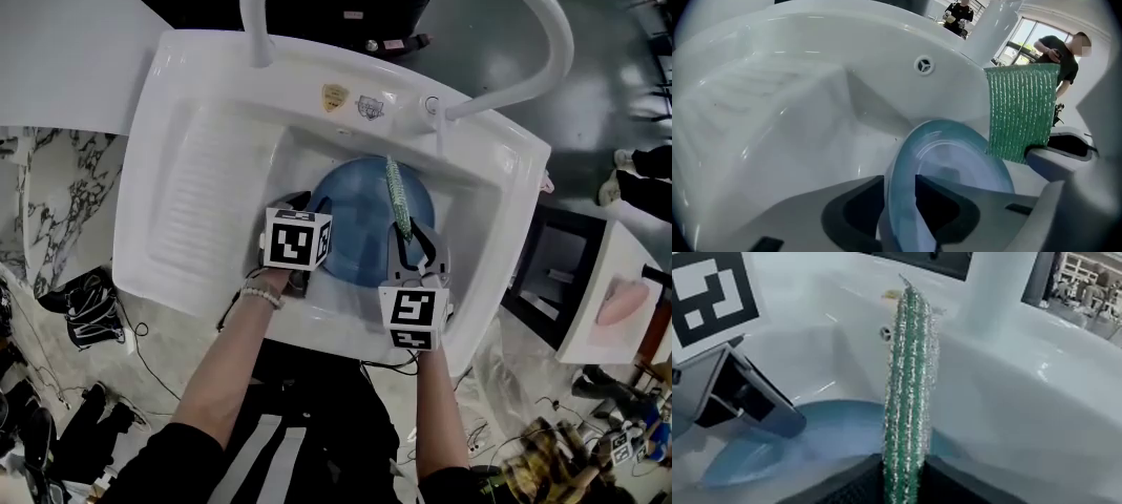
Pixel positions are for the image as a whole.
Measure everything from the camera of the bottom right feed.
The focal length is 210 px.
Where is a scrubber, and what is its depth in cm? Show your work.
Pixel: (908, 412)
Edges: (886, 413), (929, 417)
Span in pixels = √((929 - 886)² + (417 - 413)²) = 43 px
True span ≈ 2.1 cm
Distance = focal length · true span / span in pixels = 210 · 2.1 / 43 = 10.3 cm
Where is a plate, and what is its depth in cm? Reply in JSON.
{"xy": [842, 433], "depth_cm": 22.4}
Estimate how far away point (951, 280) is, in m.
0.291
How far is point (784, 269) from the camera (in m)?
0.367
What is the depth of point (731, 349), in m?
0.112
